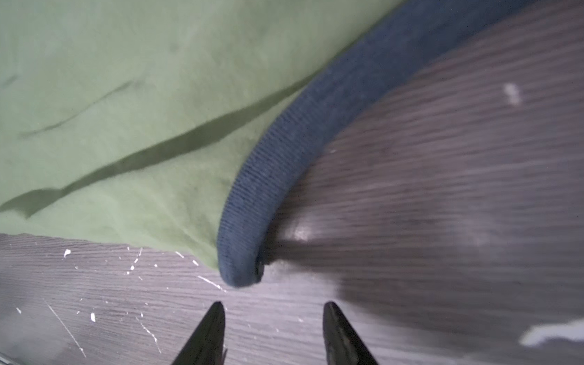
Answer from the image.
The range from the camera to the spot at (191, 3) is 7.8 centimeters.
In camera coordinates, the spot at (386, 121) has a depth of 8.0 centimeters.
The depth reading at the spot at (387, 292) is 9.7 centimeters.
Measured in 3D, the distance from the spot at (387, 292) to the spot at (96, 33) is 16.2 centimeters.
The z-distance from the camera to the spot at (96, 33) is 9.6 centimeters.
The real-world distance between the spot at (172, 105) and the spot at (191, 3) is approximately 3.4 centimeters.
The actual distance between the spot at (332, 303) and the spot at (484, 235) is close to 5.5 centimeters.
